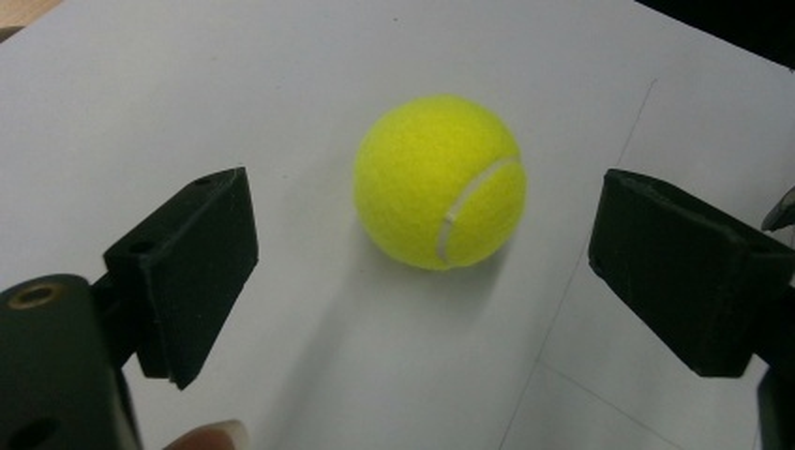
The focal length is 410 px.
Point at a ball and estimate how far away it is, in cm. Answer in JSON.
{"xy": [441, 184], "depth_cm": 12.8}
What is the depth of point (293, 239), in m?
0.180
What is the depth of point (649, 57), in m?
0.252
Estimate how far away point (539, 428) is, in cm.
16.0
